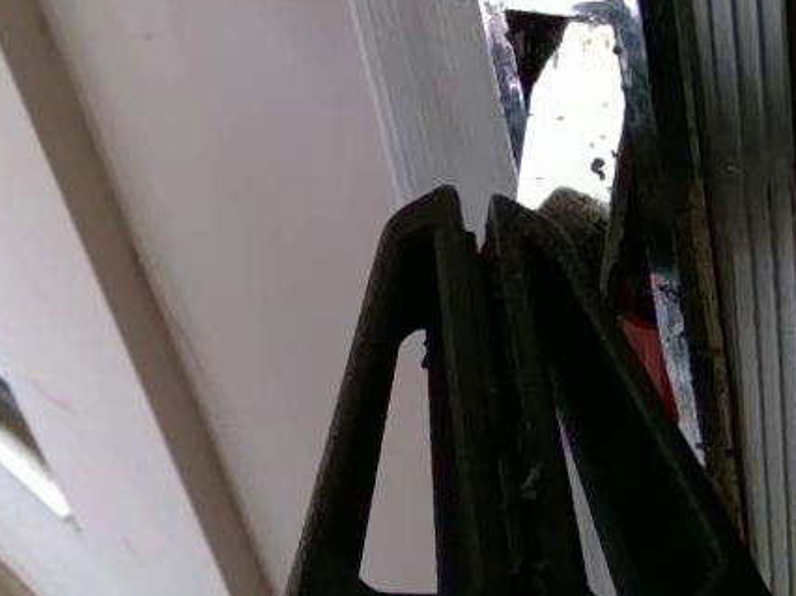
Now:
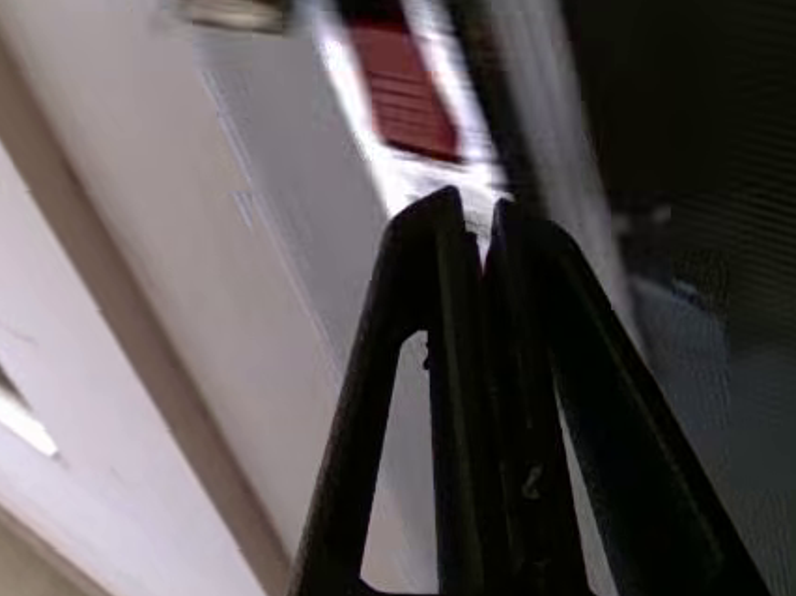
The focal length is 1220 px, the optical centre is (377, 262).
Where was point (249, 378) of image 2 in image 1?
[284, 472]
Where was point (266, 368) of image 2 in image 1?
[303, 466]
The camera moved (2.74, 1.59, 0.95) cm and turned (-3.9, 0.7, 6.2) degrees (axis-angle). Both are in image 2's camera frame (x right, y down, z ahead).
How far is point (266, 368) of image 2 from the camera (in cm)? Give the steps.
Match in image 1: (303, 466)
Lens distortion: small
Corrected for the turn = (303, 466) rotated by (3.9, -0.7, -6.2) degrees = (307, 389)
Shift in x = 307 - 266 = 41 px
Pixels from centre = 307 - 377 = -70 px
Depth = (focal length · move right - pixels from centre · move ahead) / shift = (1220 · 2.74 - (-70) · 0.95) / 41 = (3342.8 - (-66.5)) / 41 = 3409.3 / 41 = 83.2 cm
